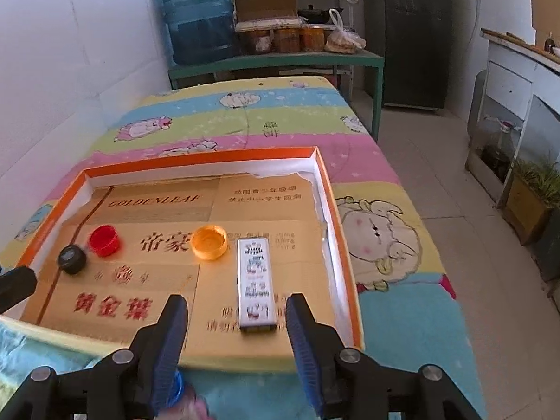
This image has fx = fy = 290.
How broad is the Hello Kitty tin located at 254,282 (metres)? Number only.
0.025
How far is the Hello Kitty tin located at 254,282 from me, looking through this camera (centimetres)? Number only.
20.2
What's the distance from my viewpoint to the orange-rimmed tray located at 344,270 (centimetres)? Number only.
18.9
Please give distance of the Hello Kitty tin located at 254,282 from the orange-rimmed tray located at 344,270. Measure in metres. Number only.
0.064
